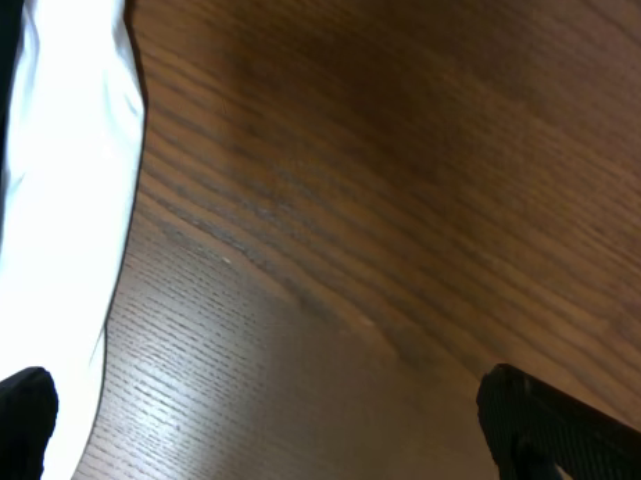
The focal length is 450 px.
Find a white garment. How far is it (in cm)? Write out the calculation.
Location: (77, 103)
Opposite edges: (3, 219), (125, 236)
Size in the image = sqrt((125 - 3)^2 + (236 - 219)^2) = 123 px
Real size: about 5.8 cm
Distance = focal length * real size / size in the image = 450 * 5.8 / 123 = 21.2 cm
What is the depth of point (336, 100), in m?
0.221
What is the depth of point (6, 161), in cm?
21.0
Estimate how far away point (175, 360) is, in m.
0.235
